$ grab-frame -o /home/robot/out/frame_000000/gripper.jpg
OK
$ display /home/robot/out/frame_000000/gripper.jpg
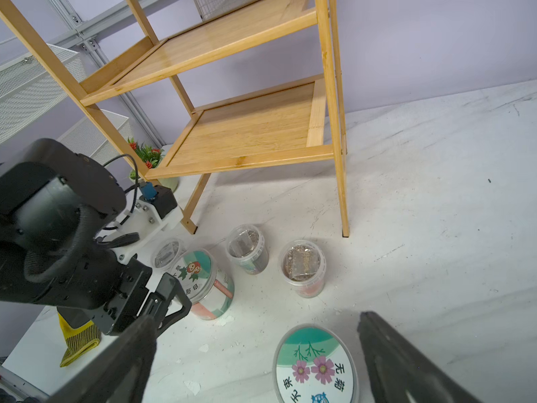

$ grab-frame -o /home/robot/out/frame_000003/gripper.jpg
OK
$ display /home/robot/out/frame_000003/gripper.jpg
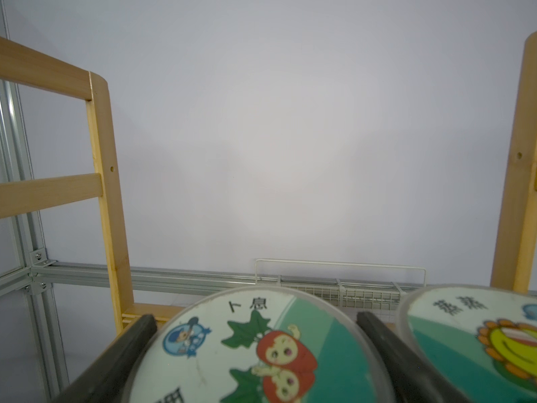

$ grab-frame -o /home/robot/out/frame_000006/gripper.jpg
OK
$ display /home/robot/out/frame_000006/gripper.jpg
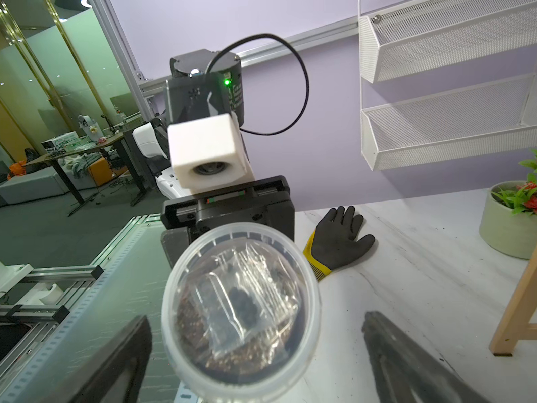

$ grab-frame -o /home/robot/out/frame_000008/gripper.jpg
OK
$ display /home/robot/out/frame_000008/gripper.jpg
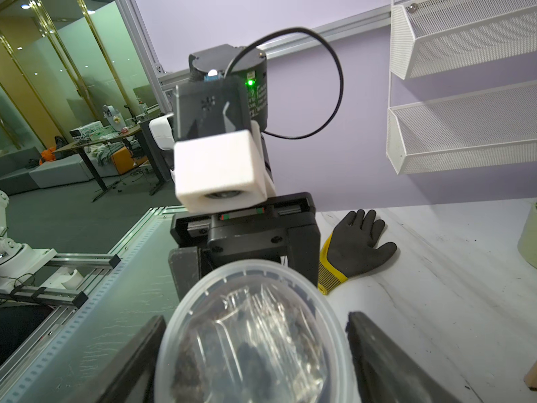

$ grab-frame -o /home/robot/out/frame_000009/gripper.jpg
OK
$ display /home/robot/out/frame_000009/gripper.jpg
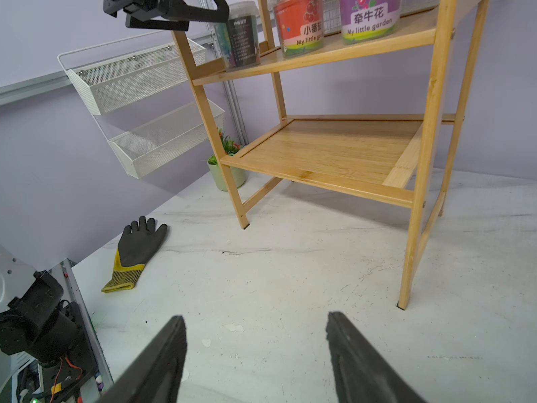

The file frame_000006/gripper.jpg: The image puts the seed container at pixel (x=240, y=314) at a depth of 3.8 inches.
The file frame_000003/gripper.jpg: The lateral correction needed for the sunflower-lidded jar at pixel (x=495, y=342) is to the right.
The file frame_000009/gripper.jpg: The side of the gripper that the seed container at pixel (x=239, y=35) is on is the left.
